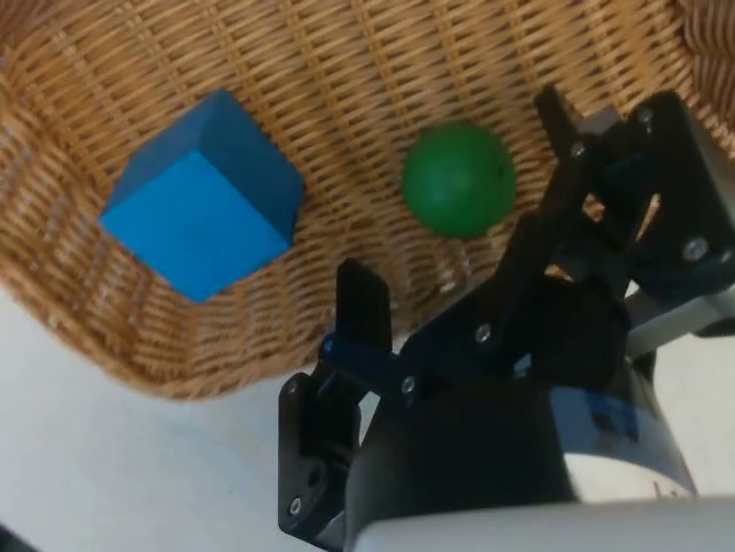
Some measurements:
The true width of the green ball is 42 millimetres.
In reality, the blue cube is 67 millimetres wide.
